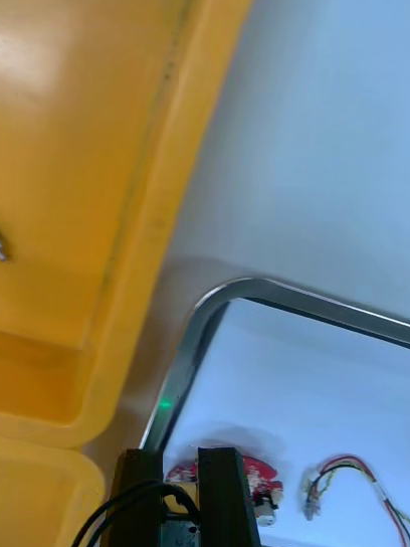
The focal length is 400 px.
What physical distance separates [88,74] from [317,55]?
0.407 feet

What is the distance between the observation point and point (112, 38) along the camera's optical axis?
0.20m

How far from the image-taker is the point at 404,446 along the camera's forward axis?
0.32m

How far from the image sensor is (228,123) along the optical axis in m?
0.22

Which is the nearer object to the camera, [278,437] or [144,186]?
[144,186]

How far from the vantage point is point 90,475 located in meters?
0.21

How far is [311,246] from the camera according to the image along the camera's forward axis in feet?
0.84

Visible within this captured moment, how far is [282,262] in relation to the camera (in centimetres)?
25.6

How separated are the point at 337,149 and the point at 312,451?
22.6 centimetres

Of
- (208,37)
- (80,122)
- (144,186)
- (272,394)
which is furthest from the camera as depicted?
(272,394)

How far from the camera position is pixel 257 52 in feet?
0.70

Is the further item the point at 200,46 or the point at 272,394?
the point at 272,394

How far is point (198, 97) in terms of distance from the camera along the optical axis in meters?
0.15

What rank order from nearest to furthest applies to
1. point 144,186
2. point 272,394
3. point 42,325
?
1. point 144,186
2. point 42,325
3. point 272,394

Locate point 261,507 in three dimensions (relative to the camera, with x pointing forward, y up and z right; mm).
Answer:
(299, -177, 43)

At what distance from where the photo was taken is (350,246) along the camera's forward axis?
0.26 meters

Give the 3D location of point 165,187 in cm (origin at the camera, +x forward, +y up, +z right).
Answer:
(16.3, 3.6, -1.7)

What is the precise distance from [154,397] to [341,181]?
188 mm

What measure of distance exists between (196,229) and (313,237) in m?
0.07

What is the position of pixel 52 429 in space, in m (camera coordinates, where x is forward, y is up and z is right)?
(0.194, -0.079, -0.077)

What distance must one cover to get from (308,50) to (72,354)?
226 mm

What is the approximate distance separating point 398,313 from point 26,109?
0.877 ft

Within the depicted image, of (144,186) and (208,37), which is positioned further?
(144,186)
